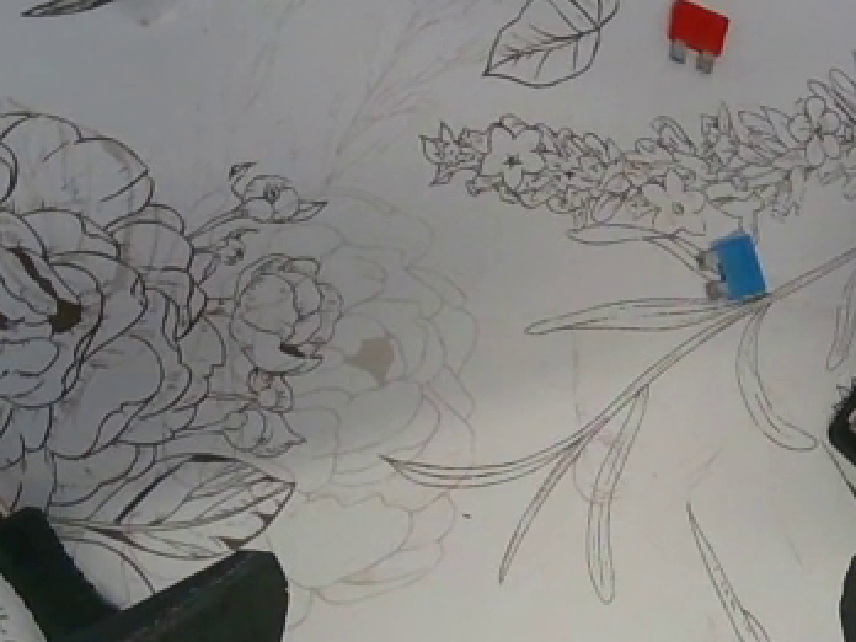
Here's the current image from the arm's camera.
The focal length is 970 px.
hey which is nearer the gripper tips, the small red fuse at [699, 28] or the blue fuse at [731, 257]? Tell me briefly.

That would be the blue fuse.

